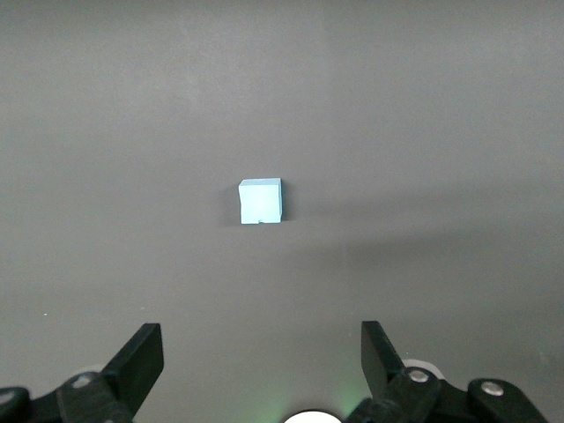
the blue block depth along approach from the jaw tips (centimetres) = 35.8
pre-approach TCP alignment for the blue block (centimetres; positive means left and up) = [2.8, 6.3]
